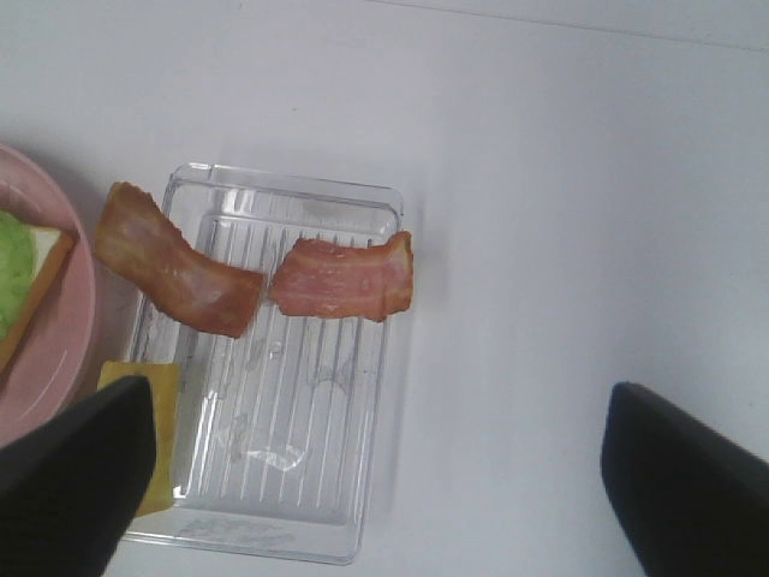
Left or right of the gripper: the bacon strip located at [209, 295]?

Left!

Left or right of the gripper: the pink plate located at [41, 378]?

Left!

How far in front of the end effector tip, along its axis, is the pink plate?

About 8.2 in, forward only.

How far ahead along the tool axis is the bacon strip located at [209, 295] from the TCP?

It's 9.0 in.

